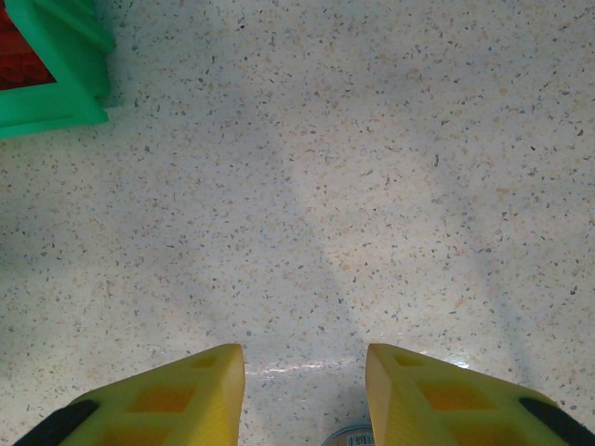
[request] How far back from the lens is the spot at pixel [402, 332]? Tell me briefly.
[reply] That's 24.1 cm.
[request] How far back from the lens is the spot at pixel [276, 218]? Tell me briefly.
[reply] That's 24.3 cm.
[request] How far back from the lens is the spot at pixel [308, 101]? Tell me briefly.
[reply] That's 23.4 cm.
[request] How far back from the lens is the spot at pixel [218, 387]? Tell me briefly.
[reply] That's 6.9 cm.
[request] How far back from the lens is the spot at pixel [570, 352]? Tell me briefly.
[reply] That's 23.1 cm.
